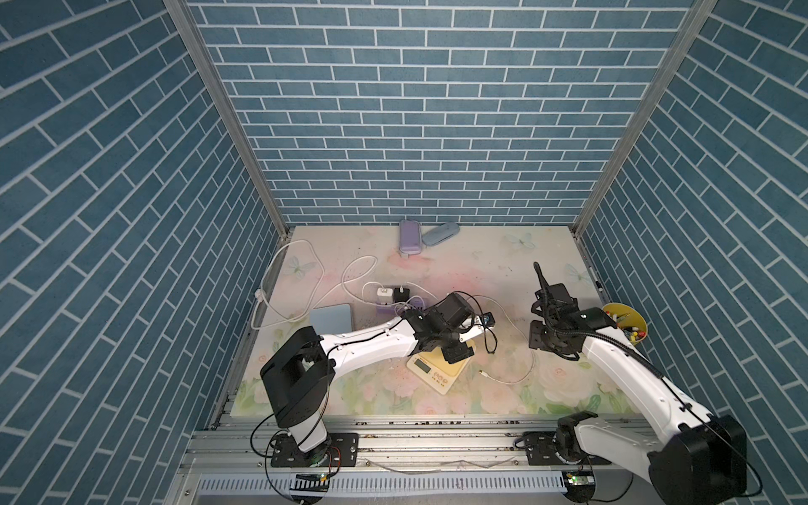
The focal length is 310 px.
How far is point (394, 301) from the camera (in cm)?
96.7
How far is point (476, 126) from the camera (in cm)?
94.7
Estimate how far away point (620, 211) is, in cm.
102.2
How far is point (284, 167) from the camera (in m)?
1.049
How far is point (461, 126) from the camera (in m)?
0.949
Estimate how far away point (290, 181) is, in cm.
109.8
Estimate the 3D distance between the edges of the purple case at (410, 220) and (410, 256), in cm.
16.7
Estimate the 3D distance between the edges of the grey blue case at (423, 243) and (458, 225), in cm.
16.4
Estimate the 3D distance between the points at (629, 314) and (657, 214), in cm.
29.3
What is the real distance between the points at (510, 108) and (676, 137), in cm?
43.3
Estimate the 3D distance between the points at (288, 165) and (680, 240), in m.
1.169
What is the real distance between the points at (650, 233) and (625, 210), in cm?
13.9
